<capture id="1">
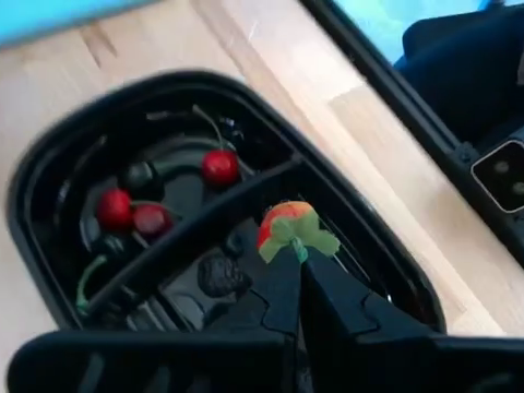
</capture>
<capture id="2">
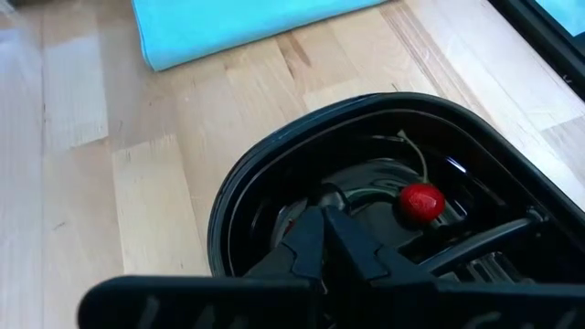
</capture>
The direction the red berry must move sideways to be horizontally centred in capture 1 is right.
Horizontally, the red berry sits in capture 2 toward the right.
